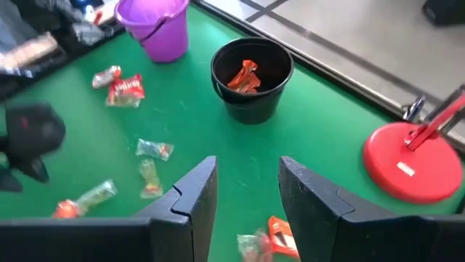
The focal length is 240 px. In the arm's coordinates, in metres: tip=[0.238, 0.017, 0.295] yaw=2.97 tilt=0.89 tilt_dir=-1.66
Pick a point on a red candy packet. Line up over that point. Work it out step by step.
Red candy packet: at (283, 243)
Spot straight below the gripper: (257, 237)
Offset right in the picture ≈ 0.039 m
Offset up in the picture ≈ -0.009 m
Picture right, in the arm's axes = (cos(yaw), sin(yaw)) = (cos(2.97), sin(2.97)) = (-0.985, 0.171)
Picture up, in the arm's axes = (-sin(yaw), cos(yaw)) = (-0.171, -0.985)
Move = offset right × picture right + offset up × picture up = 0.039 × (-0.985, 0.171) + (-0.009) × (-0.171, -0.985) = (-0.037, 0.016) m
New position = tip + move = (0.238, 0.017) + (-0.037, 0.016) = (0.201, 0.033) m
Distance to move = √((-0.037)² + 0.016²) = 0.040 m
Lined up already (within 0.02 m)? 0.040 ≥ 0.02, so no
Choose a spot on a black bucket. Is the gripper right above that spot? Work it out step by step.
Black bucket: at (251, 108)
Spot straight below the gripper: (257, 237)
Offset right in the picture ≈ 0.000 m
Offset up in the picture ≈ 0.203 m
Picture right, in the arm's axes = (cos(yaw), sin(yaw)) = (cos(2.97), sin(2.97)) = (-0.985, 0.171)
Picture up, in the arm's axes = (-sin(yaw), cos(yaw)) = (-0.171, -0.985)
Move = offset right × picture right + offset up × picture up = 0.000 × (-0.985, 0.171) + 0.203 × (-0.171, -0.985) = (-0.035, -0.200) m
New position = tip + move = (0.238, 0.017) + (-0.035, -0.200) = (0.203, -0.183) m
Distance to move = √((-0.035)² + (-0.200)²) = 0.203 m
Lined up (within 0.02 m)? 0.203 ≥ 0.02, so no
